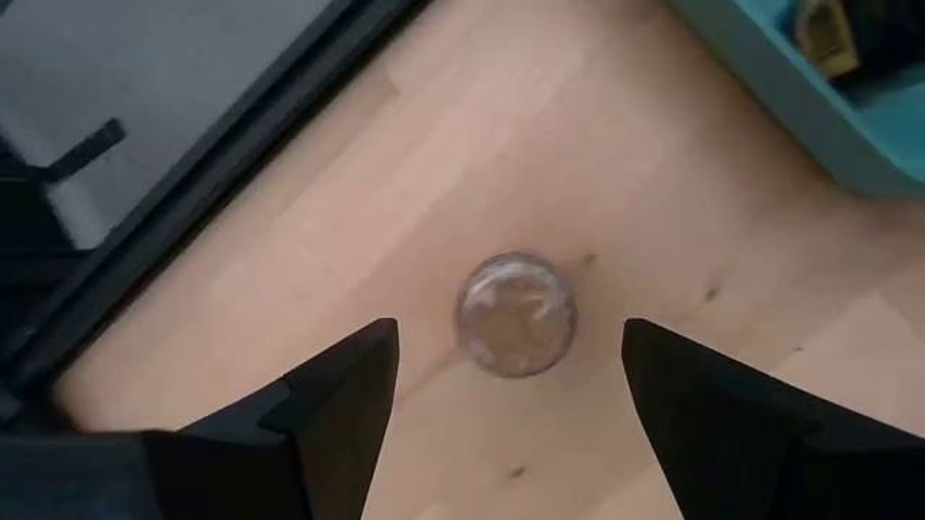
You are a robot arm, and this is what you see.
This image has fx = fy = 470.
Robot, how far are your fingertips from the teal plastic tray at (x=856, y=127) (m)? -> Estimated at 0.127 m.
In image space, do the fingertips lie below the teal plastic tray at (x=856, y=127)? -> Yes.
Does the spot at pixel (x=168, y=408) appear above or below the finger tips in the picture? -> The spot at pixel (x=168, y=408) appears below the finger tips in the picture.
